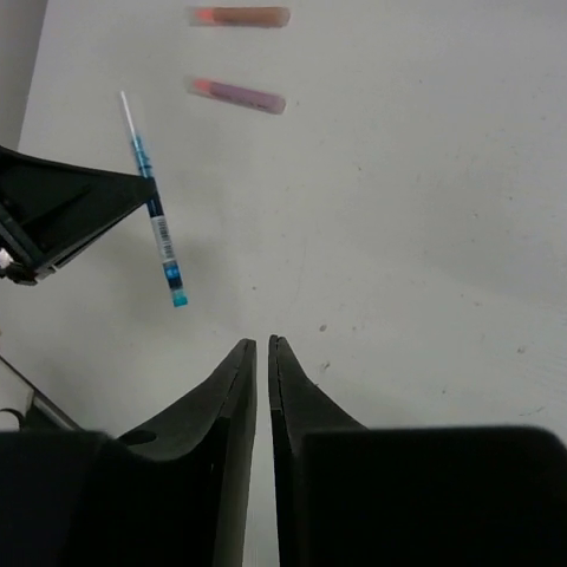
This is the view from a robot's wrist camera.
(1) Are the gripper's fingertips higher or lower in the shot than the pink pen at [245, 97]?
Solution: The gripper's fingertips are lower in the shot.
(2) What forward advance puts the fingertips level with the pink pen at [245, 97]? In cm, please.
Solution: Roughly 29.2 cm.
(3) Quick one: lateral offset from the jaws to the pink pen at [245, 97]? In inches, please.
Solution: It comes to 0.9 in left.
